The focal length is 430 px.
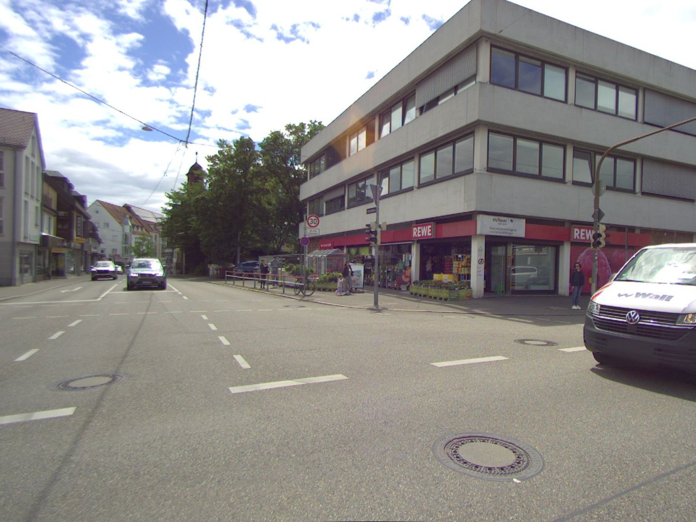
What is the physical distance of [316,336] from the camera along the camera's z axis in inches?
338

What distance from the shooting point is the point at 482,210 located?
1838 centimetres

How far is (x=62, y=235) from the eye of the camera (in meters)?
41.7

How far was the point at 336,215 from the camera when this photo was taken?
32.8 meters

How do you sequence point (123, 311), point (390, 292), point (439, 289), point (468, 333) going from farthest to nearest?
point (390, 292) > point (439, 289) > point (123, 311) > point (468, 333)

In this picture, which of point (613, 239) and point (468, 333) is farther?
point (613, 239)

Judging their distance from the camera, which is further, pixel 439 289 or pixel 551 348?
pixel 439 289

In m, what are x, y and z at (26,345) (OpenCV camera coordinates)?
(-5.40, 1.37, 7.59)

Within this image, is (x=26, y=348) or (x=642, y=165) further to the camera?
(x=642, y=165)

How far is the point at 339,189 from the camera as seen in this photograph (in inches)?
1327

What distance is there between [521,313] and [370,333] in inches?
251

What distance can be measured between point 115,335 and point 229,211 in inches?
1425

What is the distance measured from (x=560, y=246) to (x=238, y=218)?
33367mm

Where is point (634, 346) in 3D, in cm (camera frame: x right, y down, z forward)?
(410, 118, 586)

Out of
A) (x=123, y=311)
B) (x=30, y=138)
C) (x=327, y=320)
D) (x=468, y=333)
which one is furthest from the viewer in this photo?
(x=30, y=138)

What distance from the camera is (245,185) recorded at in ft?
143

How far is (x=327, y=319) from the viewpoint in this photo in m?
11.1

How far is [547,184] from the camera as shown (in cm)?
1900

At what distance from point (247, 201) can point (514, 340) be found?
1544 inches

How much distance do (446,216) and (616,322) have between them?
47.8ft

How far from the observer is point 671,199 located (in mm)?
22457

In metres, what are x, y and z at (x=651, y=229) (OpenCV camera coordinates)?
(16.93, -1.67, 22.82)

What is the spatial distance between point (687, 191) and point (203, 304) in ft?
87.4
